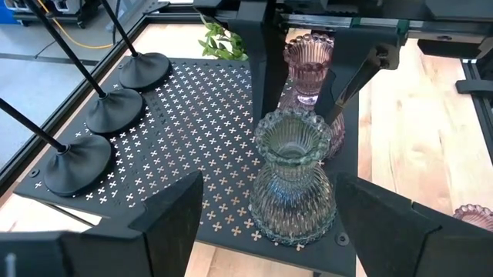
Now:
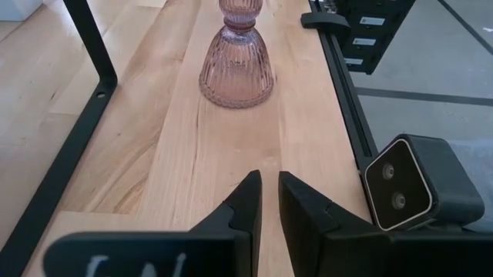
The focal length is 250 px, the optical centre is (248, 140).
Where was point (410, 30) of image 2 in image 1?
out of view
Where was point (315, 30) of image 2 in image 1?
[469, 95]
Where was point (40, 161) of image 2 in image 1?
hidden
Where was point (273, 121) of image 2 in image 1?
[442, 174]
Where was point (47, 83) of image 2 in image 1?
hidden
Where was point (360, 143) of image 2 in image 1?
out of view
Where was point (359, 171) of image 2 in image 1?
out of view
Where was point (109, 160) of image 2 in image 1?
hidden
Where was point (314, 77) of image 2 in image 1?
[470, 140]
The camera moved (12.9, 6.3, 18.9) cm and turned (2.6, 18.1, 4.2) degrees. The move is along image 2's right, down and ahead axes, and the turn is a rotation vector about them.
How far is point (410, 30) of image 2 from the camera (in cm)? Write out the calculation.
In image 1: out of view, so can't triangulate
Depth by eye ≈ 205.2 cm
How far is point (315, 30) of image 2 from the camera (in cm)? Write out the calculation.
In image 1: (469, 95)
Lens distortion: small
Without the rotation = (469, 95) rotated by (-2.6, -18.1, -4.2) degrees = (353, 103)
Shift in y = 103 - 30 = 73 px
Pixels from centre = 103 - 140 = -37 px
Depth = (focal length × move down - pixels from centre × move ahead) / shift = (250 × 6.3 - (-37) × 18.9) / 73 = (1575 - (-699.3)) / 73 = 2274.3 / 73 = 31.2 cm
